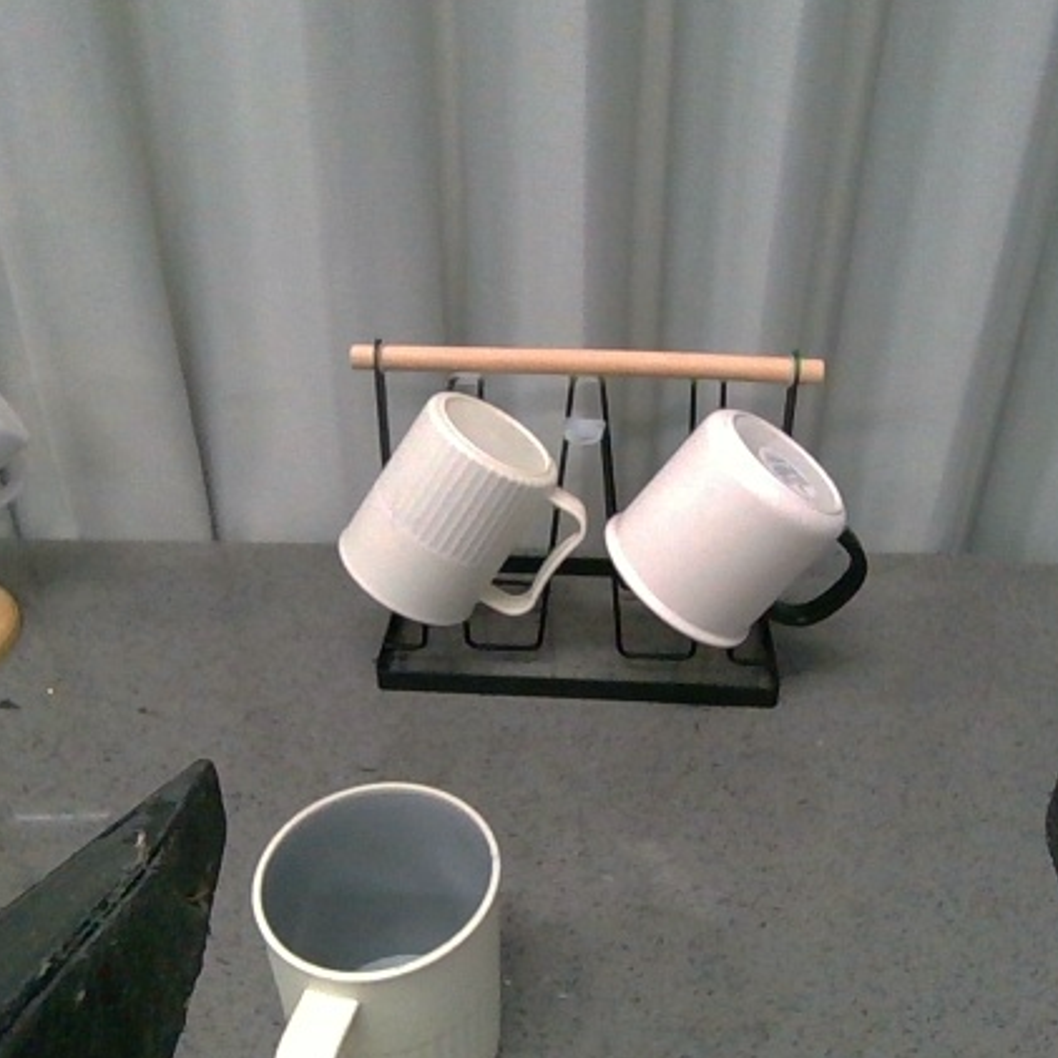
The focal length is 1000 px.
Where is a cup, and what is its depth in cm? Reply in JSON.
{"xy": [378, 878], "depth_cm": 39.0}
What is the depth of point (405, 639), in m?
0.60
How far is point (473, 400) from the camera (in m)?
0.52
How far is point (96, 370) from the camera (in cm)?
64.2
